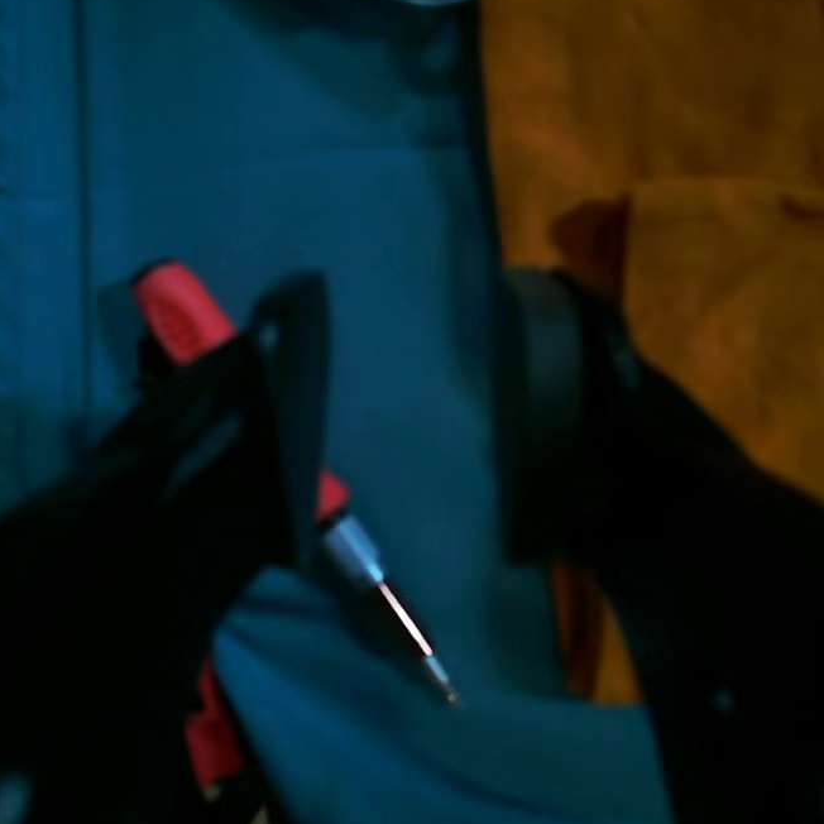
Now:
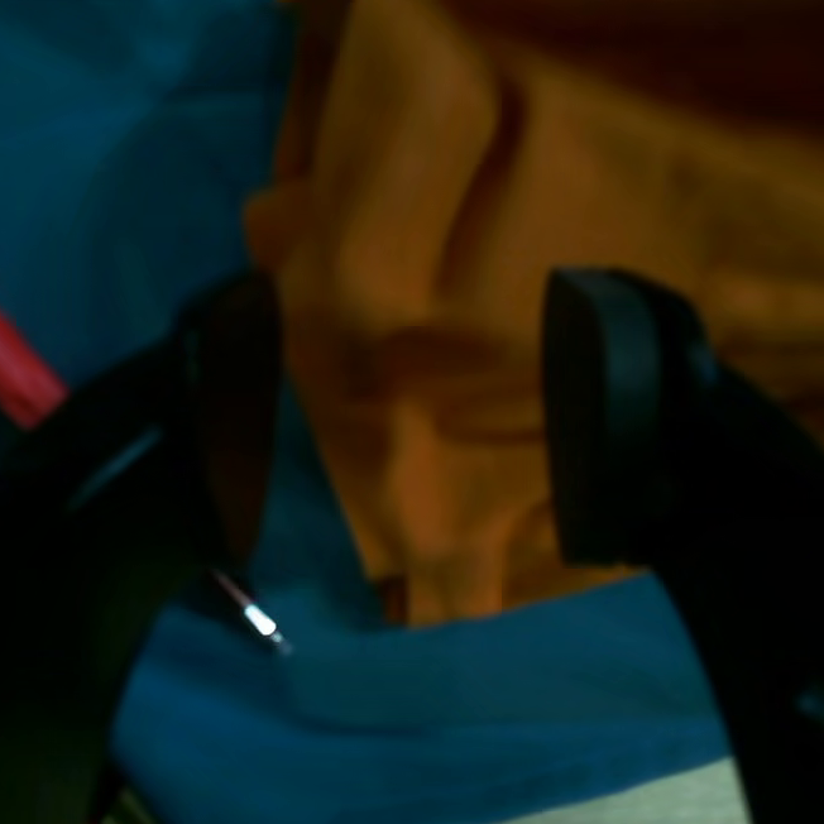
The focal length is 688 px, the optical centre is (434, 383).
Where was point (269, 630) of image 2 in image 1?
[445, 681]
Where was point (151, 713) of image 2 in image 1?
[310, 746]
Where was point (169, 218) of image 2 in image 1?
[411, 259]
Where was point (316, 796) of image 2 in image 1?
out of view
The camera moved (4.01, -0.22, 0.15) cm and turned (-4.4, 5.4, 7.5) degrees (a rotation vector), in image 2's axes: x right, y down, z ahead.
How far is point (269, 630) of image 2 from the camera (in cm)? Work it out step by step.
In image 1: (445, 681)
Lens distortion: small
Without the rotation = (445, 681) rotated by (4.4, -5.4, -7.5) degrees = (415, 621)
Parallax in x = 415 - 269 = 146 px
Pixels from centre = 415 - 434 = -19 px
Depth = (focal length * move right - pixels from centre * move ahead) / parallax = (688 * 4.01 - (-19) * 0.15) / 146 = (2758.88 - (-2.85)) / 146 = 2761.73 / 146 = 18.9 cm
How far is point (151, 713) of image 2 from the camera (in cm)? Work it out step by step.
In image 1: (310, 746)
Lens distortion: small
Without the rotation = (310, 746) rotated by (4.4, -5.4, -7.5) degrees = (292, 704)
Parallax in x = 292 - 151 = 141 px
Pixels from centre = 292 - 434 = -142 px
Depth = (focal length * move right - pixels from centre * move ahead) / parallax = (688 * 4.01 - (-142) * 0.15) / 141 = (2758.88 - (-21.3)) / 141 = 2780.18 / 141 = 19.7 cm
